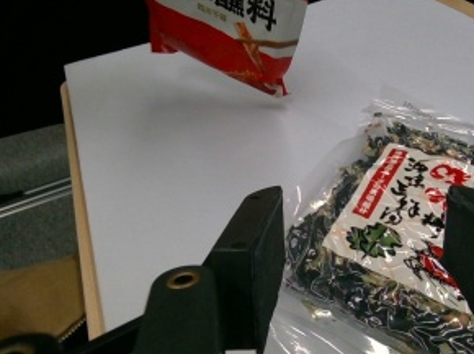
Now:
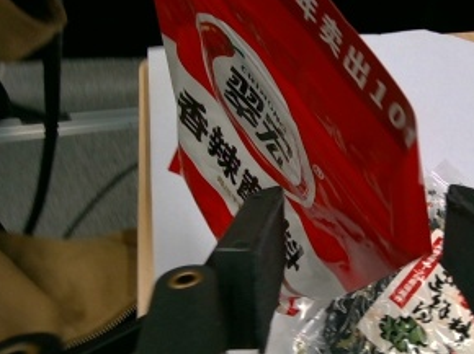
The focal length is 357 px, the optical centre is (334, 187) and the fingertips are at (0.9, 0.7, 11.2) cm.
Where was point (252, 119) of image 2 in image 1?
out of view
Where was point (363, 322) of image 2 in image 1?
[328, 239]
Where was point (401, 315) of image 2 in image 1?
[368, 224]
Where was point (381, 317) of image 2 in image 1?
[347, 230]
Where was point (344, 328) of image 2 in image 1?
[308, 249]
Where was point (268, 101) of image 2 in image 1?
out of view
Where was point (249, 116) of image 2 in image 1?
out of view
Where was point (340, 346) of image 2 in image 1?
[308, 268]
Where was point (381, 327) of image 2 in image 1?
[349, 239]
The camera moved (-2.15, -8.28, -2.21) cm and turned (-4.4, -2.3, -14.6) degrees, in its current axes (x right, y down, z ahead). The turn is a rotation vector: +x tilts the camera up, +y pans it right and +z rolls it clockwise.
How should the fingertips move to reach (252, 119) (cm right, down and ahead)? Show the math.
Match in image 1: out of view, so can't triangulate
Depth ≈ 14.1 cm
Right of the camera = (x - centre x) · depth / focal length = (252 - 334) · 14.1 / 357 = -3.2 cm
Down from the camera = (y - centre y) · depth / focal length = (119 - 187) · 14.1 / 357 = -2.7 cm
Offset = (right, down, depth) - fingertips = (-3.2, -2.7, 14.1) - (0.9, 0.7, 11.2) = (-4.1, -3.4, 2.9) cm
Between the fingers? no
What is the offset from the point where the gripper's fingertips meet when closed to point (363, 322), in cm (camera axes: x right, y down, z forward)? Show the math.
Match in image 1: (328, 239)
Lens distortion: small
Corrected for the turn = (328, 239) rotated by (4.4, 2.3, 14.6) degrees = (333, 210)
Disparity in y = 210 - 322 = -112 px
Pixels from centre = 210 - 187 = 23 px
Depth = (focal length · move down - pixels from centre · move ahead) / disparity = (357 · (-8.28) - 23 · (-2.21)) / (-112) = (-2955.96 - (-50.83)) / (-112) = -2905.13 / (-112) = 25.9 cm
Right of the camera = (x - centre x) · depth / focal length = (363 - 334) · 25.9 / 357 = 2.1 cm
Down from the camera = (y - centre y) · depth / focal length = (322 - 187) · 25.9 / 357 = 9.8 cm
Offset = (right, down, depth) - fingertips = (2.1, 9.8, 25.9) - (0.9, 0.7, 11.2) = (1.2, 9.1, 14.7) cm
Between the fingers? no
